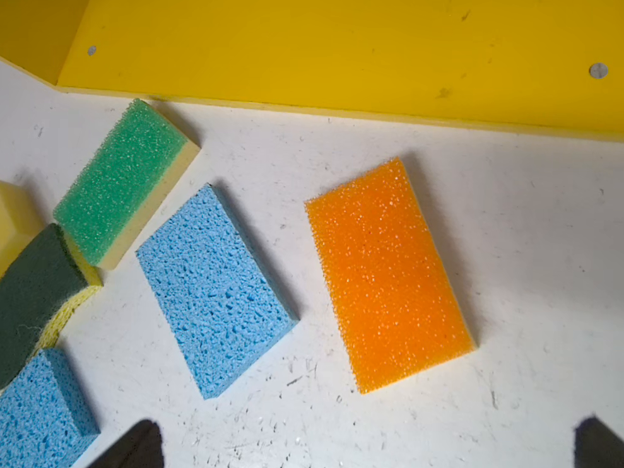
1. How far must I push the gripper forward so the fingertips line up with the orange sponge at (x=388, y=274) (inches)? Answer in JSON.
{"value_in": 5.6}
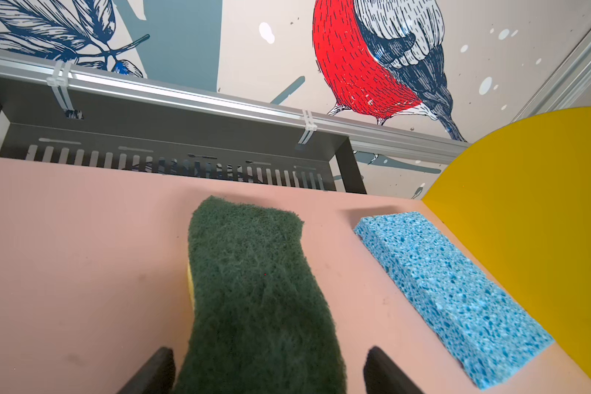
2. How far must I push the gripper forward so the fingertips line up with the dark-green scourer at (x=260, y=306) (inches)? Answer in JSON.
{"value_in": 0.7}
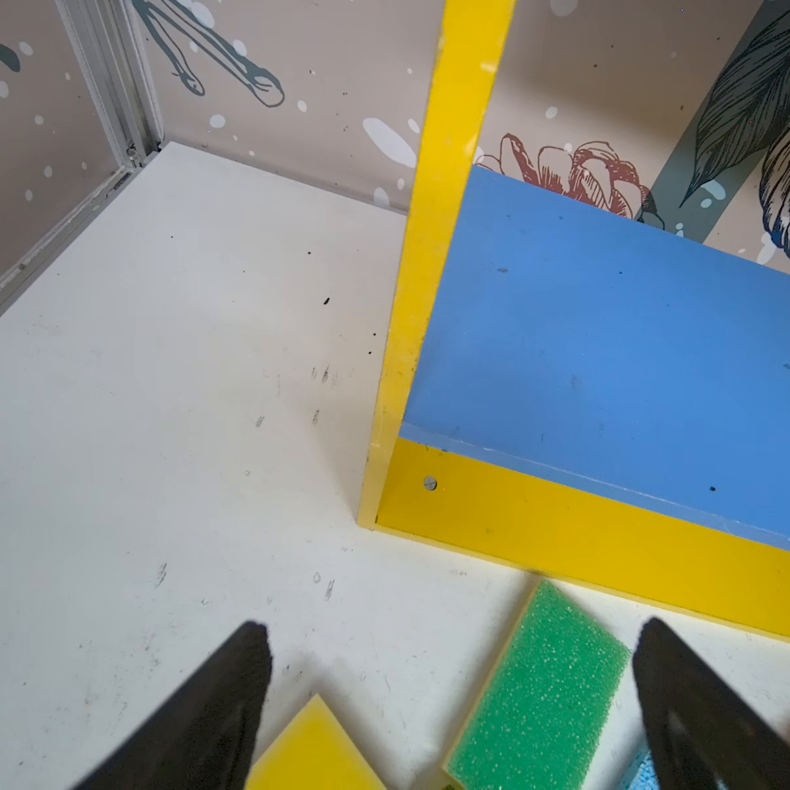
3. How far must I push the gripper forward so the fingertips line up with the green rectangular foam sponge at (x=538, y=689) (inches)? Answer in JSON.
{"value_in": 3.8}
